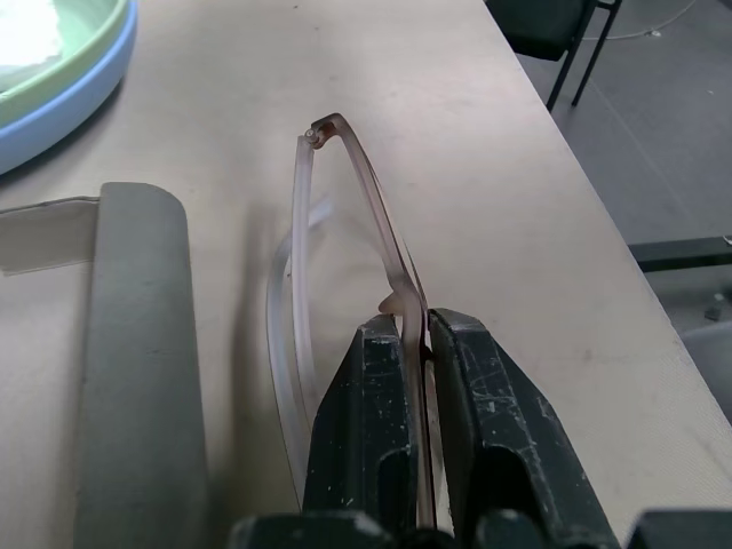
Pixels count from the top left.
more distant of the spot at (x=416, y=48) / the spot at (x=400, y=271)	The spot at (x=416, y=48).
more distant of the spot at (x=507, y=397) / the spot at (x=264, y=319)	The spot at (x=264, y=319).
more distant of the spot at (x=406, y=335) / the spot at (x=18, y=32)	The spot at (x=18, y=32).
point-to-point distance the spot at (x=507, y=397)–the spot at (x=416, y=48)	19 cm.
distance camera to the spot at (x=516, y=423)	6 cm.
est. distance the spot at (x=400, y=271) to the spot at (x=516, y=423)	6 cm.
